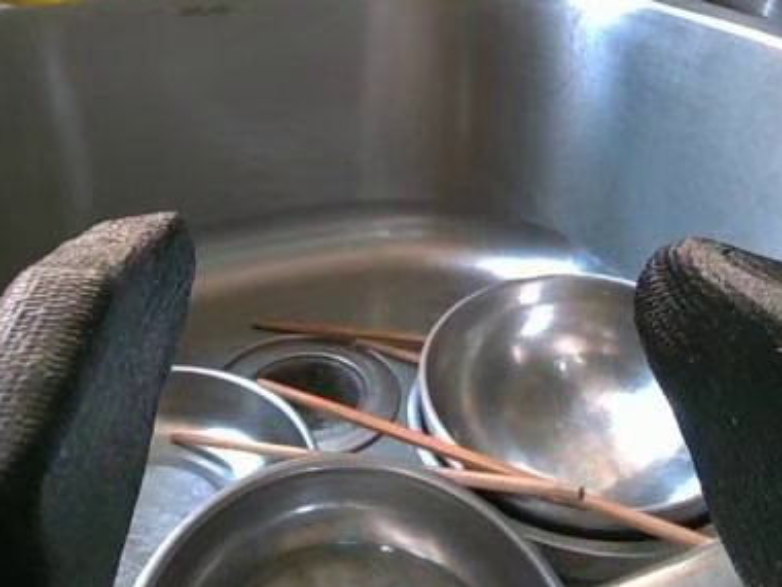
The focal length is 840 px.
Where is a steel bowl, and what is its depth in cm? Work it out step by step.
Position in the image: (336, 563)
Edge pixels: (151, 566), (546, 566)
Span in the image = 546 - 151 = 395 px
Actual span ~ 14.3 cm
Depth = focal length * actual span / span in the image = 840 * 14.3 / 395 = 30.4 cm
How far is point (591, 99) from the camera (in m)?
0.503
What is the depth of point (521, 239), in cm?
55.0
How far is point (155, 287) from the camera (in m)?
0.087
